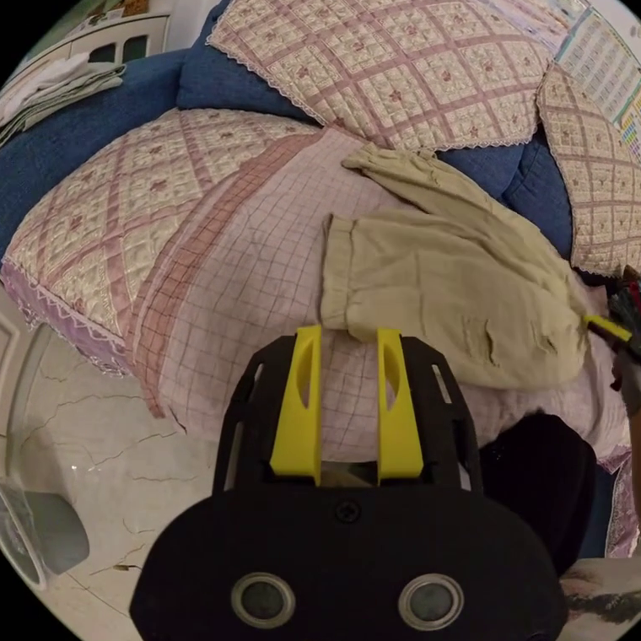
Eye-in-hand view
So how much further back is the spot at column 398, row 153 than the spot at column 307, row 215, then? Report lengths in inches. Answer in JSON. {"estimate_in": 8.7}
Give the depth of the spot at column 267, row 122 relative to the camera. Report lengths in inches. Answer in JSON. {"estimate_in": 26.1}
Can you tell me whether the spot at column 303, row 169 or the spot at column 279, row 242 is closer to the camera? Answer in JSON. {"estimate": "spot at column 279, row 242"}
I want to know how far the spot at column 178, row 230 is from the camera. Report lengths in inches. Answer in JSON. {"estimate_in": 14.5}
